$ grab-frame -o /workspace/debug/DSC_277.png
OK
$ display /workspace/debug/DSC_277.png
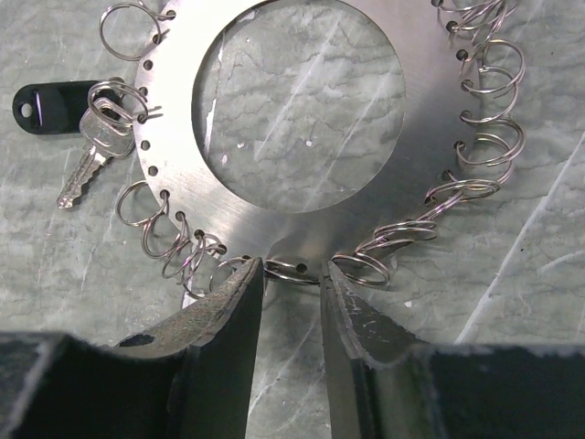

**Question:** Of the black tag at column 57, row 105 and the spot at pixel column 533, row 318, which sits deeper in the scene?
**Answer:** The black tag at column 57, row 105

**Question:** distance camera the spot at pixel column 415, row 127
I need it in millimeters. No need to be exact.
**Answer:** Approximately 150 mm

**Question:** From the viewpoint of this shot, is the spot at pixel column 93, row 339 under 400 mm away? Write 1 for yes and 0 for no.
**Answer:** 1

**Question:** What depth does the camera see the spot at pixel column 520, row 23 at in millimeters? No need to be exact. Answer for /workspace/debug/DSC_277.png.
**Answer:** Approximately 144 mm

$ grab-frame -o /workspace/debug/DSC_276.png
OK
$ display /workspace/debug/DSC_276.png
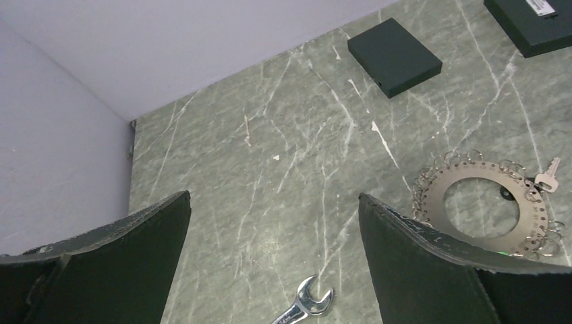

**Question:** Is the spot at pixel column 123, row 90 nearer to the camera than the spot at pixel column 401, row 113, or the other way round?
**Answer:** The spot at pixel column 401, row 113

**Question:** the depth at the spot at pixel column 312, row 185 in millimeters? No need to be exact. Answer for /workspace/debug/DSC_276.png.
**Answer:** Approximately 477 mm

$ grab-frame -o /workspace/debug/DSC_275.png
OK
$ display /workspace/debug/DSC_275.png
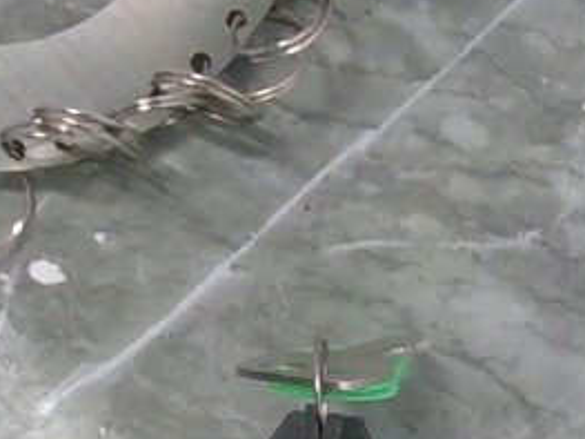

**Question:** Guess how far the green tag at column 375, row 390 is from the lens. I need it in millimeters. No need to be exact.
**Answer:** Approximately 200 mm

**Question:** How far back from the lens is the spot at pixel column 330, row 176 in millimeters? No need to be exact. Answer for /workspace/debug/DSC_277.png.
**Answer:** Approximately 159 mm

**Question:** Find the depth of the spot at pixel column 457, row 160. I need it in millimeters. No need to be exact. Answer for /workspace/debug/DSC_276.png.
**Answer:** Approximately 422 mm

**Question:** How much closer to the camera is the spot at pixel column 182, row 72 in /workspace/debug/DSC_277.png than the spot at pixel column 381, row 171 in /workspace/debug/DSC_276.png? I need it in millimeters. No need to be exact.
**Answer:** 282 mm

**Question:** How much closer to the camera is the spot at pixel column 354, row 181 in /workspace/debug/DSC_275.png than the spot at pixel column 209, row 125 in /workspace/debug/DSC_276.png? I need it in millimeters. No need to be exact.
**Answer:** 416 mm

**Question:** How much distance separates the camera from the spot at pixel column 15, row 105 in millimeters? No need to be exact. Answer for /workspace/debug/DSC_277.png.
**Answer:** Approximately 180 mm

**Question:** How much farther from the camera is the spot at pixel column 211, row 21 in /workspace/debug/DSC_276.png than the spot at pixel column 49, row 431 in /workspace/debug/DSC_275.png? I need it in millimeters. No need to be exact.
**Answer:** 362 mm

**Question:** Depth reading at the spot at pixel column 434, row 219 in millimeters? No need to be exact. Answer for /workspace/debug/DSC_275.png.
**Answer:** Approximately 205 mm

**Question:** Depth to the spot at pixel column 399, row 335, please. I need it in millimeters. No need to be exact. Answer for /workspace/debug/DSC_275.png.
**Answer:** Approximately 207 mm

